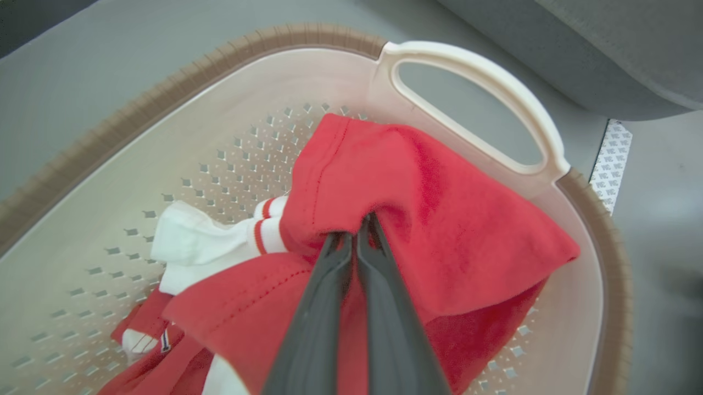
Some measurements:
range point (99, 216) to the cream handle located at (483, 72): 0.187 m.
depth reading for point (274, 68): 0.141 m.
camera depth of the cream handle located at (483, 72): 0.112 m.
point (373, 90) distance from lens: 0.148 m.
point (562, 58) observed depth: 0.255 m.
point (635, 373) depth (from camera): 0.261 m.
